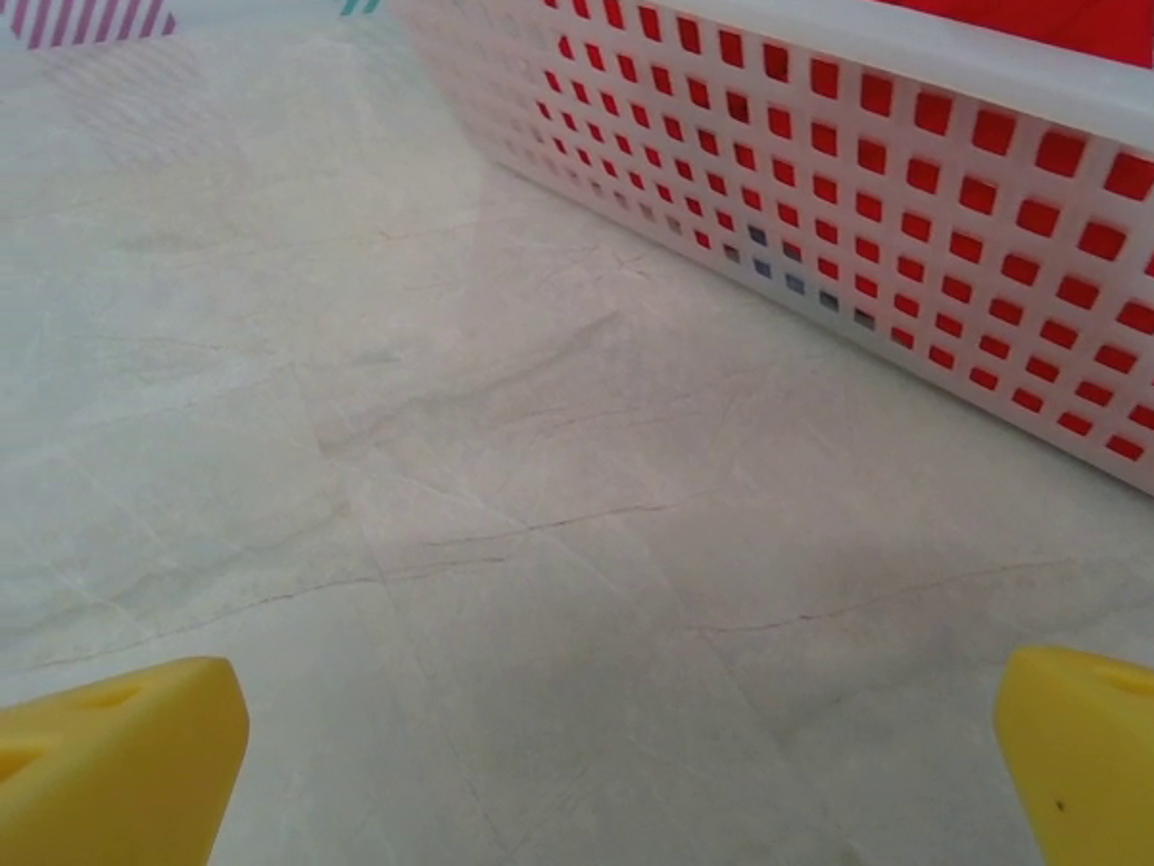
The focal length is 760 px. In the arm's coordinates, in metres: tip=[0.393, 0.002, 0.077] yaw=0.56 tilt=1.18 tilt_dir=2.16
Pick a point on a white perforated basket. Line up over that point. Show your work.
White perforated basket: pixel (949, 192)
Going straight down, the gripper lands at: (642, 822)
Error right in the picture ≈ 0.066 m
Error up in the picture ≈ 0.093 m
Picture right, in the arm's axes = (cos(yaw), sin(yaw)) = (cos(0.56), sin(0.56)) = (0.847, 0.531)
Picture up, in the arm's axes = (-sin(yaw), cos(yaw)) = (-0.531, 0.847)
Move = error right · picture right + error up · picture up = 0.066 · (0.847, 0.531) + 0.093 · (-0.531, 0.847) = (0.007, 0.114) m
New position = tip + move = (0.393, 0.002) + (0.007, 0.114) = (0.400, 0.116) m
Length of the move = √(0.007² + 0.114²) = 0.114 m
Lined up before moving (within 0.02 m)? 0.114 ≥ 0.02, so no
